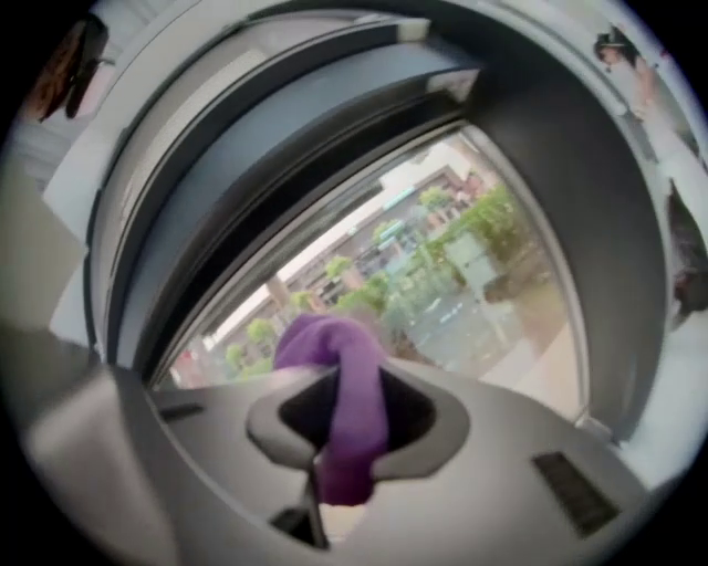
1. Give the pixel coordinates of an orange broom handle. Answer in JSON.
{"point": null}
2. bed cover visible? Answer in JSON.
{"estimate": false}
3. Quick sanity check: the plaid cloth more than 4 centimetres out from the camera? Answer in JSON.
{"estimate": null}
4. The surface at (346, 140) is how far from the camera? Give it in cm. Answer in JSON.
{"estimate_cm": 10.4}
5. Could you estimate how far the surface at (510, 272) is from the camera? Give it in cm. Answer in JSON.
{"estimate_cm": 13.6}
